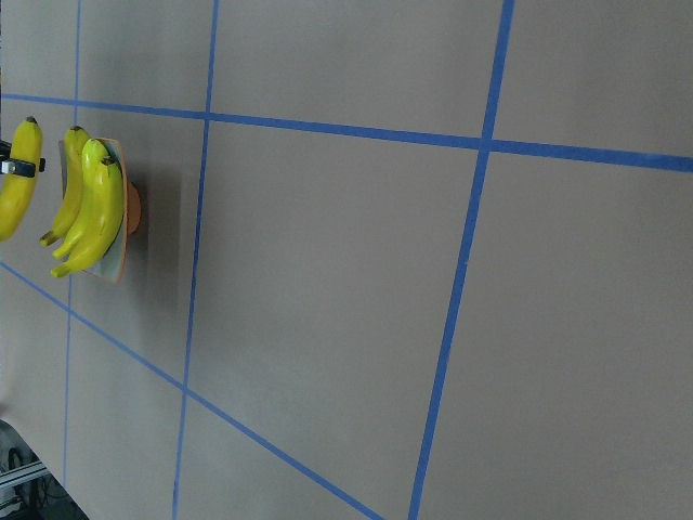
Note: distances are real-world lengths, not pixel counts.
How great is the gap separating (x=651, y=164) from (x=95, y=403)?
97.6cm

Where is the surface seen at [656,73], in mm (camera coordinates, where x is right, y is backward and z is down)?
(218, -350, -130)

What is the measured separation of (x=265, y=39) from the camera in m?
0.593

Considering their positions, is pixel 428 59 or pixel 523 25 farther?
pixel 428 59

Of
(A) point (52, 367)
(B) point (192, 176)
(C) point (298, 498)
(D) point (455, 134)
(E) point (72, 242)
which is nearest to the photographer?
(D) point (455, 134)

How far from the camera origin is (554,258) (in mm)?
402

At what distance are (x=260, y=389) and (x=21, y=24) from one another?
3.197ft

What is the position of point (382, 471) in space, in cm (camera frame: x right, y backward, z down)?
(3.8, -52.7, 22.5)

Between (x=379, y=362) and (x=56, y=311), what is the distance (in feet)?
2.675

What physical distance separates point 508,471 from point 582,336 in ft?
0.463

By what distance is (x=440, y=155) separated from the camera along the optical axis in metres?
0.460

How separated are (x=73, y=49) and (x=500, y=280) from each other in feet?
2.912

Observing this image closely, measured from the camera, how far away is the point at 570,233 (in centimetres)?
39.3

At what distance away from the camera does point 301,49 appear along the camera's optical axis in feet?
1.831

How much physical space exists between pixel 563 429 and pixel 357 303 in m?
0.227

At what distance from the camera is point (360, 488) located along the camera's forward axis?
54.9 cm

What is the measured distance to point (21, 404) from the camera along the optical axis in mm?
1214

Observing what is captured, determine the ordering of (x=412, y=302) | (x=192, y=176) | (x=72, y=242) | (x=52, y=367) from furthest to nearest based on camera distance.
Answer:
(x=52, y=367), (x=72, y=242), (x=192, y=176), (x=412, y=302)

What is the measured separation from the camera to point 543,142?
0.402 meters

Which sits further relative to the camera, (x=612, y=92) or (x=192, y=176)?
(x=192, y=176)

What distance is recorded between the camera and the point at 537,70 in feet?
1.314

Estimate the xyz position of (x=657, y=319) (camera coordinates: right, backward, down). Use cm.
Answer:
(22.5, -36.0, 4.4)

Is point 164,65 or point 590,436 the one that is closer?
point 590,436
